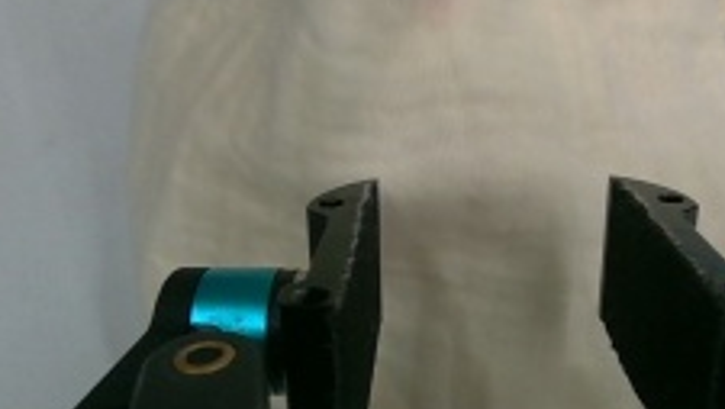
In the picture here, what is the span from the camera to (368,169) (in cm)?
13.6

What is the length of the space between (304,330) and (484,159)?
0.229ft

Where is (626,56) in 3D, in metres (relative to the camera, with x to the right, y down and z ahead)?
(0.061, -0.034, 0.156)

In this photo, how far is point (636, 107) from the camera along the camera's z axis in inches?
5.74

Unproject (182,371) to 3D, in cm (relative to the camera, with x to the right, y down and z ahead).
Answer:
(-1.7, 1.6, 6.7)

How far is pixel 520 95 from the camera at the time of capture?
0.141 meters

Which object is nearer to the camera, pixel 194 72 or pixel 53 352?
pixel 53 352

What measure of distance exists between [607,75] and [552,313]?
0.209 ft

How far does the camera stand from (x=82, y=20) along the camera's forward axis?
185 mm

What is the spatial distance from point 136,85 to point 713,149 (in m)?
0.131

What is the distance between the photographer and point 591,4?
16.3 centimetres

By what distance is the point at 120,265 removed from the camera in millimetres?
149

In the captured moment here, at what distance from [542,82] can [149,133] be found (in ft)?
0.290

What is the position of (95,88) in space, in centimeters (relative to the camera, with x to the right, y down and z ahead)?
(-6.3, -2.8, 17.3)

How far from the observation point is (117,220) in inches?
6.09

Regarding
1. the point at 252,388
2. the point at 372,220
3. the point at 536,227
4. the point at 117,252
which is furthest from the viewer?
the point at 117,252

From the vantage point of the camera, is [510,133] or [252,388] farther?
[510,133]

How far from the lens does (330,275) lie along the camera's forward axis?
0.251ft

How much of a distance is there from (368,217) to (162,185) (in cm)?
7.5

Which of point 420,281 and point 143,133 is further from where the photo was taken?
point 143,133

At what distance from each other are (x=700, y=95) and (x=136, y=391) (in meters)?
0.134

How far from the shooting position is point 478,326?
11.6 cm

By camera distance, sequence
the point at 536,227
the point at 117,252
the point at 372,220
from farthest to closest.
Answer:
1. the point at 117,252
2. the point at 536,227
3. the point at 372,220
